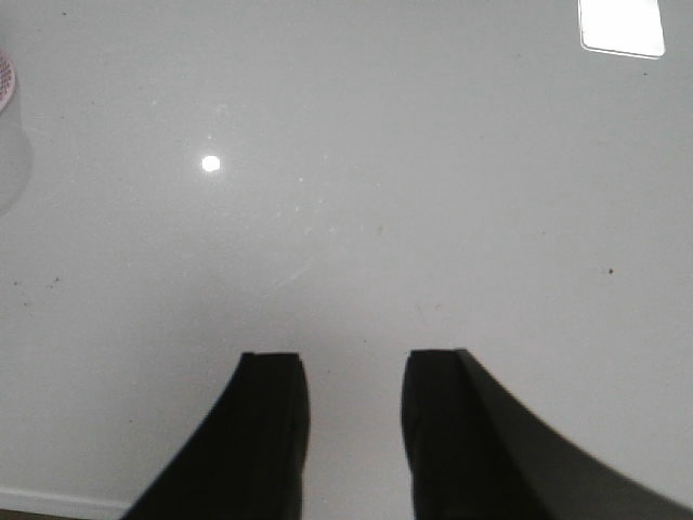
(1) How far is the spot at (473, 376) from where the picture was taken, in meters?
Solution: Approximately 0.094 m.
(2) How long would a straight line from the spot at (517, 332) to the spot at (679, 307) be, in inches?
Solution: ~4.2 in
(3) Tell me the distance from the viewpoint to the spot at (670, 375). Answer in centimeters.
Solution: 32.3 cm, roughly.
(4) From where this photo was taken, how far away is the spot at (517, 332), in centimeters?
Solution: Looks like 32.8 cm.
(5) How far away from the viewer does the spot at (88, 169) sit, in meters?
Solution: It's roughly 0.357 m from the lens.
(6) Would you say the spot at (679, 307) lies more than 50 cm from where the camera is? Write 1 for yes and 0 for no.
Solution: 0
